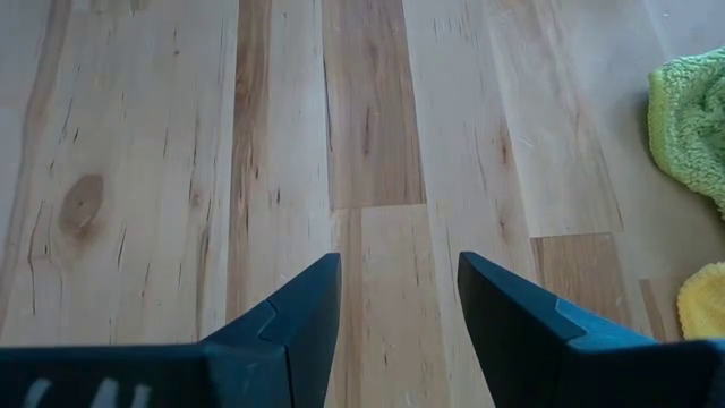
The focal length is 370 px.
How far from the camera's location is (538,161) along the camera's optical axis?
0.174 m

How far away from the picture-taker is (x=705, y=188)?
0.165m

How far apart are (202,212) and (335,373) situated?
9.0cm

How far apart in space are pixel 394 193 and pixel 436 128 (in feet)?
0.129

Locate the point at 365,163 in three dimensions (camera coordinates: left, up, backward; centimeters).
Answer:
(0.1, 1.9, -17.1)

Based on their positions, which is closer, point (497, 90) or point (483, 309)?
point (483, 309)

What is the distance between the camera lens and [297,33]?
0.629 ft

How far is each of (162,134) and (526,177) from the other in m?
0.173

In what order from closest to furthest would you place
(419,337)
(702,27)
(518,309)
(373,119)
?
(518,309) < (419,337) < (373,119) < (702,27)

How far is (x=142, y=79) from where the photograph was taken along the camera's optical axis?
0.182 metres

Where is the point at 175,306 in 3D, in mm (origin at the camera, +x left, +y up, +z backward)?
(80, -42, -151)

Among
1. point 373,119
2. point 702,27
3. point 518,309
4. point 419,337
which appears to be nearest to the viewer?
point 518,309

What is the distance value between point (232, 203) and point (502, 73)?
14.8cm

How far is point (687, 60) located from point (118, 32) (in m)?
0.284

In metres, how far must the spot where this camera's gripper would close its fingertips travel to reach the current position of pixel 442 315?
0.055

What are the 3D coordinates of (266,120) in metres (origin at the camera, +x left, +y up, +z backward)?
(0.048, 0.041, -0.177)

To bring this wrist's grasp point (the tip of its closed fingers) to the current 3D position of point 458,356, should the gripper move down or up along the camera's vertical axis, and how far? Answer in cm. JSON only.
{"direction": "down", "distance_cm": 4.3}

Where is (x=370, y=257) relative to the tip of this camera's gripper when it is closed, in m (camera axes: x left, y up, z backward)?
(0.009, -0.004, -0.050)

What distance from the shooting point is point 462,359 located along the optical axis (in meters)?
0.148

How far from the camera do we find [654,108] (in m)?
0.172

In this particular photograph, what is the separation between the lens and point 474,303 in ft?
0.302

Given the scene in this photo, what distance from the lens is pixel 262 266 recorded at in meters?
0.156

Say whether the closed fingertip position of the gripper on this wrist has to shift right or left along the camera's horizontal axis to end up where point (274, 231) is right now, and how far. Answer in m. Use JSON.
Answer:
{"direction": "left", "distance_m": 0.051}

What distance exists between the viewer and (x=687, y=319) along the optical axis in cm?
15.0

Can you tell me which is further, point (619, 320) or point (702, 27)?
point (702, 27)

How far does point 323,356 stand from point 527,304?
0.045m
